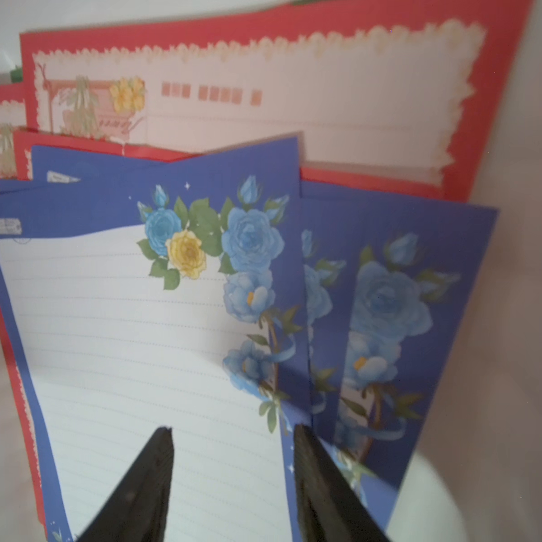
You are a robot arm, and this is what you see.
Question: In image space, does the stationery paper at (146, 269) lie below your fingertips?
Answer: No.

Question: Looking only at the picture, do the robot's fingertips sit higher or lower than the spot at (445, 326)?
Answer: Lower.

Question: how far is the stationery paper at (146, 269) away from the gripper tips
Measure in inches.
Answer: Around 2.6 in.

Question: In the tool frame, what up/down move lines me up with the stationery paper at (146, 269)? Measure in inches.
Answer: Up by 1.4 in.

